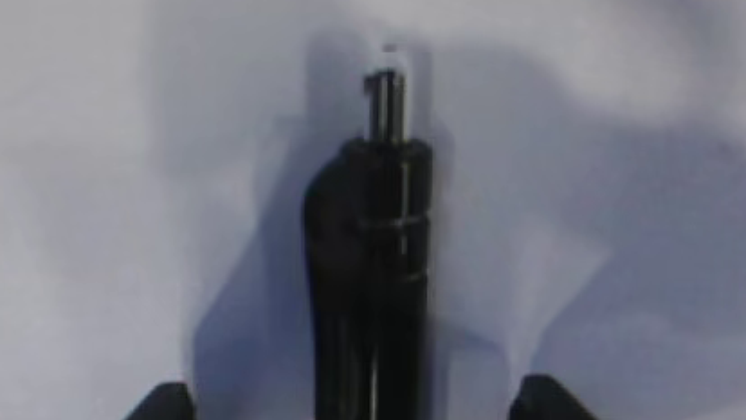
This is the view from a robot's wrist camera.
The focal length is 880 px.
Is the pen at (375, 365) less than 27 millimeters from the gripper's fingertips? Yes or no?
Yes

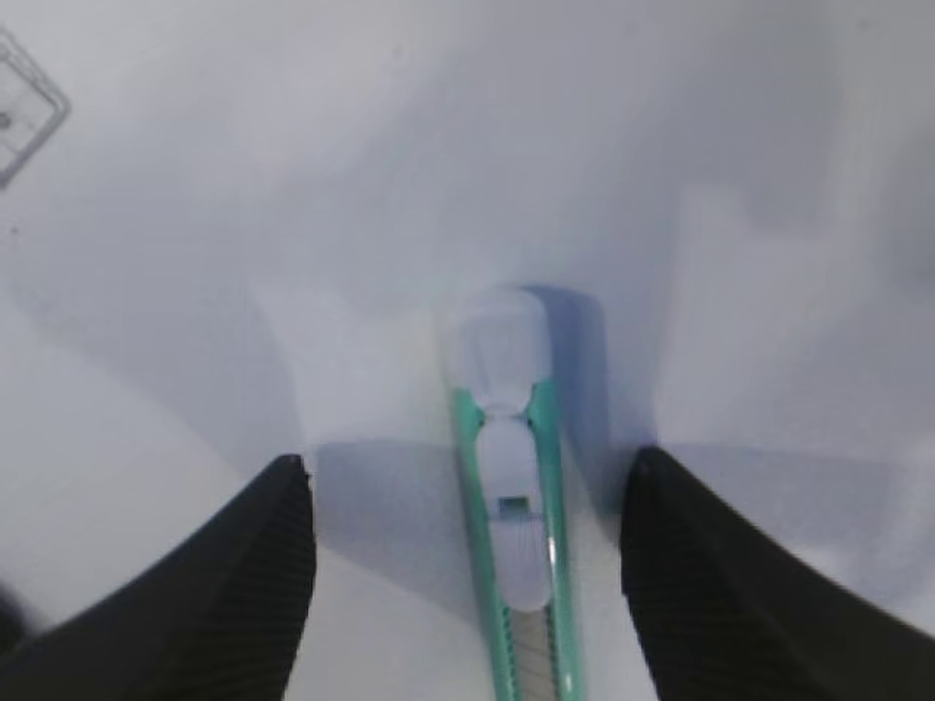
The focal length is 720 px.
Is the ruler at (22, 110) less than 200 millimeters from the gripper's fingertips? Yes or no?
Yes

